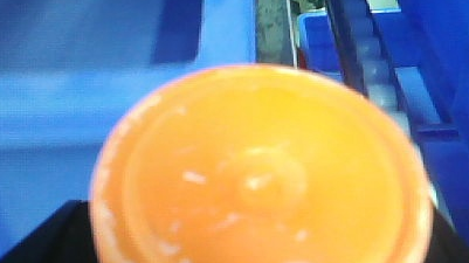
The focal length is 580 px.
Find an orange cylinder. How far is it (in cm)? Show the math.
Location: (263, 203)
Endpoints: (91, 220), (433, 220)
Span in pixels = 433 − 91 = 342 px
True span ≈ 4.7 cm
Distance from the camera = focal length × true span / span in pixels = 580 × 4.7 / 342 = 8.0 cm
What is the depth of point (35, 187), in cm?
19.8
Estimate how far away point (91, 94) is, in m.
0.172
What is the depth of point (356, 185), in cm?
8.1
